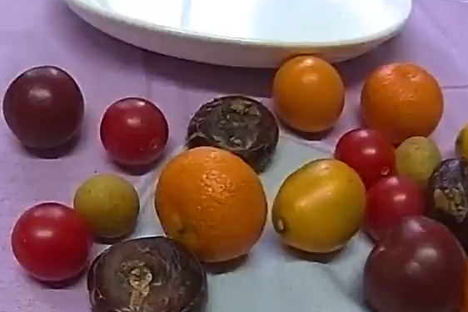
Question: If a tape measure were stretched from the small yellow fruit at (107, 198) to the small orange fruit at (209, 195), which way would it unroll in the image, left or right?
Answer: right

Question: Suppose the frame gets spun around a half turn. Would the small orange fruit at (209, 195) then be to the right or left of the small yellow fruit at (107, 198)?
Answer: left

Question: Someone facing the camera is told to glance toward the red tomato at (52, 240). With 12 o'clock straight ahead, should they glance nearer 3 o'clock or 9 o'clock?
Answer: 3 o'clock

